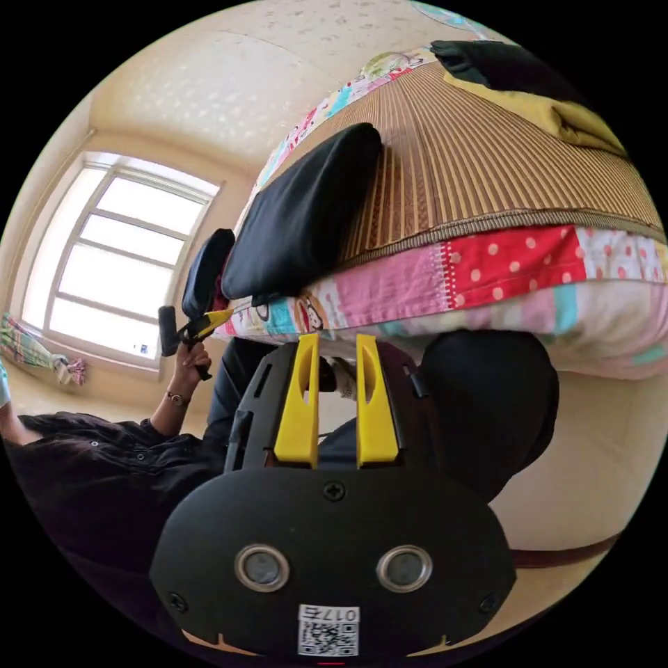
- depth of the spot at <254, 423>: 67 millimeters.
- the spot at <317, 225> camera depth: 178 millimeters.
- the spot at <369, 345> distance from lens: 105 millimeters.
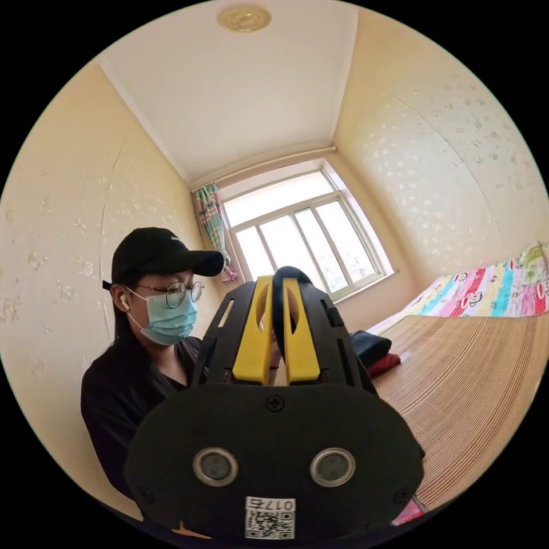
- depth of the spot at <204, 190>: 2042 millimeters.
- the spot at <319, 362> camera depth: 62 millimeters.
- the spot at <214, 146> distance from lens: 1642 millimeters.
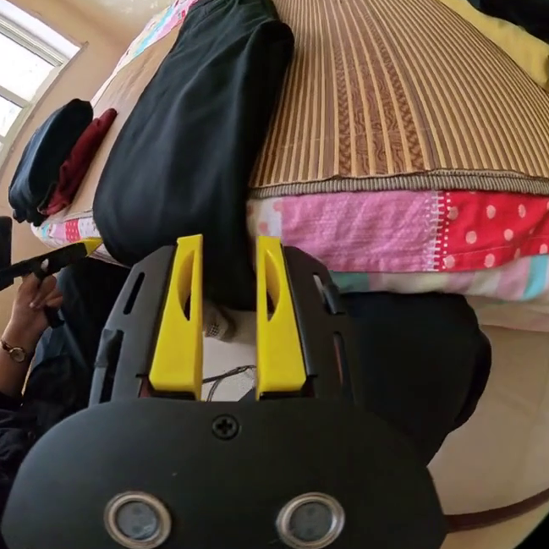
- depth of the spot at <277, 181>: 187 millimeters.
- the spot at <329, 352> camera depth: 74 millimeters.
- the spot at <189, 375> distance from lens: 62 millimeters.
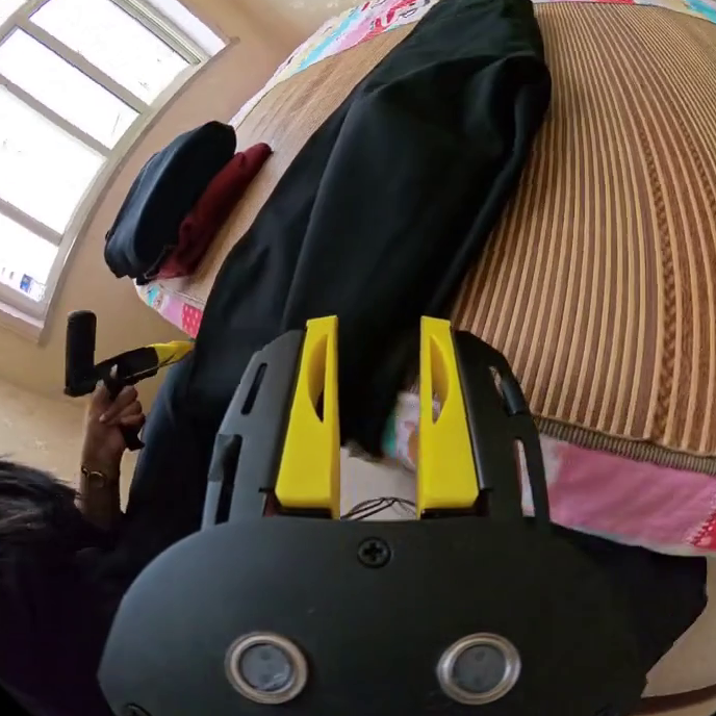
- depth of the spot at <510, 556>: 44 millimeters.
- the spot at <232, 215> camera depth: 470 millimeters.
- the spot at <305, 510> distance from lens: 63 millimeters.
